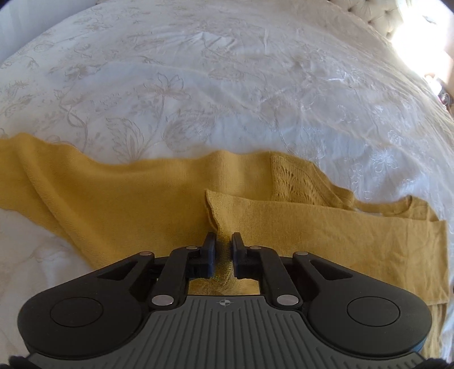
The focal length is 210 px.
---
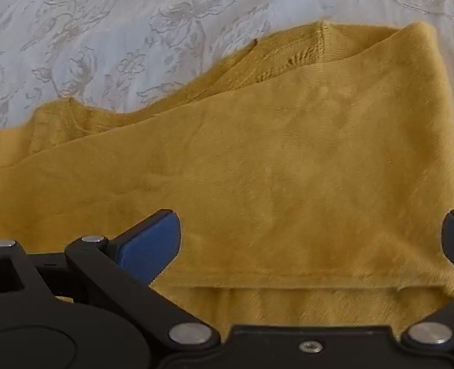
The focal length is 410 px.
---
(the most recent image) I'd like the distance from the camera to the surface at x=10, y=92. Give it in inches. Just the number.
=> 17.2
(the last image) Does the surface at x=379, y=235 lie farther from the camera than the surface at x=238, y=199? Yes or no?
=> No.
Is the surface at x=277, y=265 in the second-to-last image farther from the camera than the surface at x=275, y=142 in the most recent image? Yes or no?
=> No.
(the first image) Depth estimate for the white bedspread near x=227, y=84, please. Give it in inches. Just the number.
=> 10.7
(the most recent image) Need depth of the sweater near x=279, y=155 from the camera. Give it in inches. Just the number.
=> 9.0
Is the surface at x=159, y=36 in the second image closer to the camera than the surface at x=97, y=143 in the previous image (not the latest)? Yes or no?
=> No.
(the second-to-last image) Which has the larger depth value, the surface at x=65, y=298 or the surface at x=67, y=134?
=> surface at x=67, y=134
